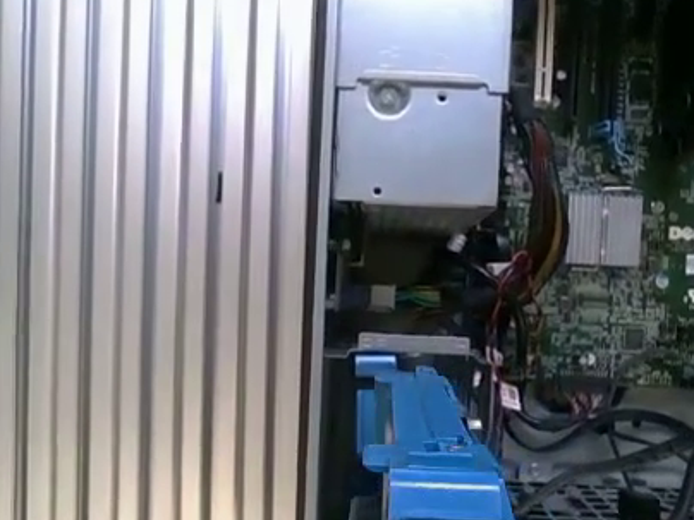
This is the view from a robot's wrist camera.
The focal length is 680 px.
### How far from the spot at pixel 48,411 is the spot at pixel 502,254? In meters, please. Answer in a sentence.
The real-world distance between the spot at pixel 502,254 and the spot at pixel 48,411 is approximately 0.310 metres.

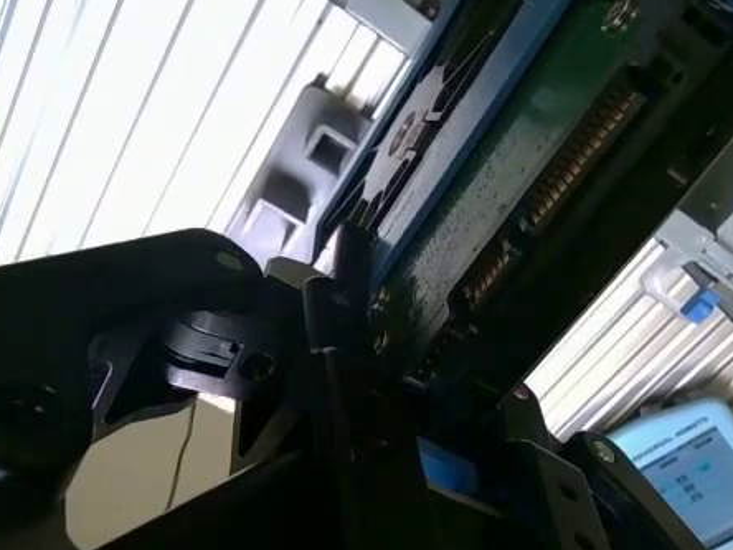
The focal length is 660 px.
### How far from the spot at pixel 212,337 is the spot at pixel 558,499? In meters, please. Answer in a sentence.
The real-world distance between the spot at pixel 558,499 and the spot at pixel 212,337 is approximately 0.059 metres.

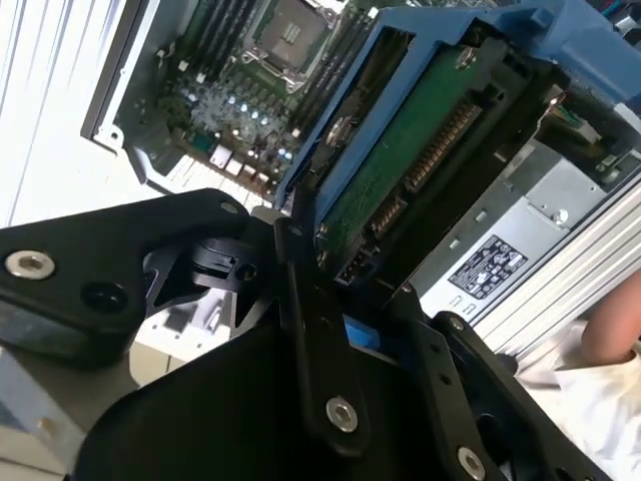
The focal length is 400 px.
### How far from the spot at pixel 354,250 is the spot at pixel 221,273? In meters, please. Answer in a sentence.
The real-world distance between the spot at pixel 221,273 and the spot at pixel 354,250 is approximately 0.037 metres.

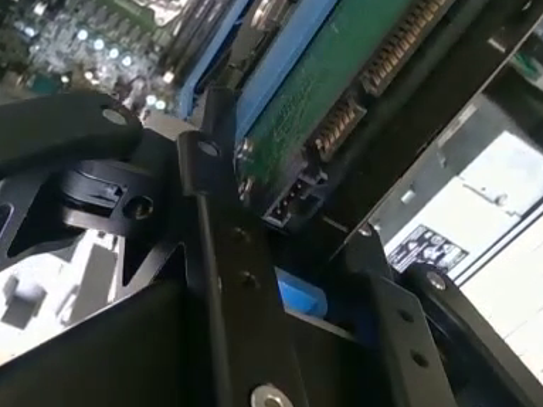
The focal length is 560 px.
### How far from the spot at pixel 136,255 is the spot at pixel 196,319? In meters, please. Answer in a sentence.
The real-world distance between the spot at pixel 196,319 and the spot at pixel 136,255 is approximately 0.033 metres.

